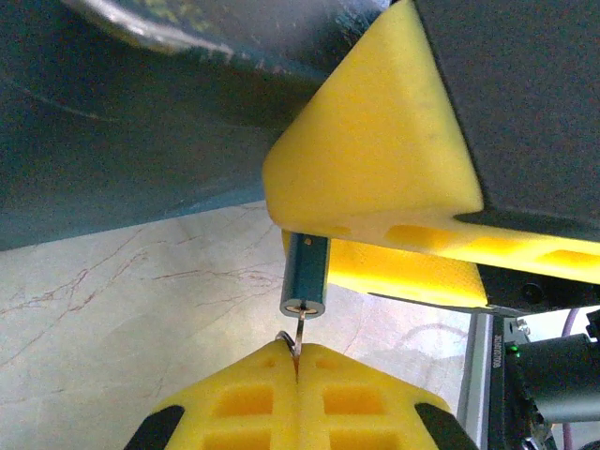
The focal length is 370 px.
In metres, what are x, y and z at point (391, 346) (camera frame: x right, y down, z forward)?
(0.051, 0.064, 0.195)

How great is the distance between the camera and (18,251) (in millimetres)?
85

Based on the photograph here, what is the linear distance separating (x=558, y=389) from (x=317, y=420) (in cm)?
30.6

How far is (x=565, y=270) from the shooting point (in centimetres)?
6.0

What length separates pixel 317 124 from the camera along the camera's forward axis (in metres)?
0.065

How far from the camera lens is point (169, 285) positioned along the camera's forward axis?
11.1cm

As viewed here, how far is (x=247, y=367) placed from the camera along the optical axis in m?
0.078

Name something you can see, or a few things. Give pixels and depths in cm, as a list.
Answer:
- thin silver metal key (299, 330): 9.2 cm
- small bluish metal padlock (305, 277): 9.1 cm
- beige marbled table (141, 309): 10.2 cm

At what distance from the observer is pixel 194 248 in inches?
4.87

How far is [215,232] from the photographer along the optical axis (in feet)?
0.437

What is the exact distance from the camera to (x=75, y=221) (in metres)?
0.086

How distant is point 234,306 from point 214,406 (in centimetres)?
6.2

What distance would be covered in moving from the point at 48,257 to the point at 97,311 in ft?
0.059

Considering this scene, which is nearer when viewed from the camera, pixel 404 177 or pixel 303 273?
pixel 404 177

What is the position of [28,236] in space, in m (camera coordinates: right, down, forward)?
(-0.060, 0.002, 0.083)

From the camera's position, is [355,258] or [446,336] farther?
[446,336]
